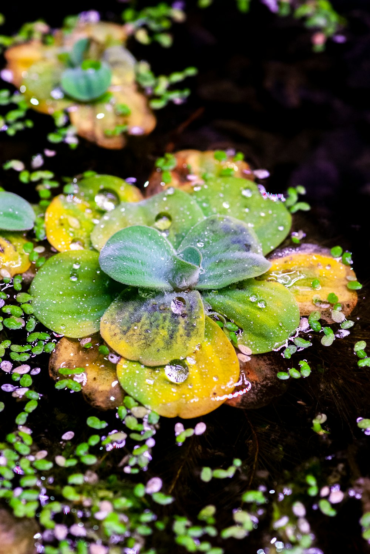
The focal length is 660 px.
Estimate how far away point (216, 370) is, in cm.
21.0
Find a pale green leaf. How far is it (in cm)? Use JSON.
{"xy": [145, 260], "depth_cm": 21.2}
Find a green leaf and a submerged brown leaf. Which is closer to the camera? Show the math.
Green leaf: pixel (151, 215), depth ≈ 23.8 cm
Submerged brown leaf: pixel (93, 371), depth ≈ 21.3 cm
Comparison: 21.3 < 23.8
Closer: submerged brown leaf
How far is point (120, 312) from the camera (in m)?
0.214
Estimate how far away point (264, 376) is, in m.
0.216
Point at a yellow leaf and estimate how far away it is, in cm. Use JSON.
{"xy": [185, 378], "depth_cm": 20.8}
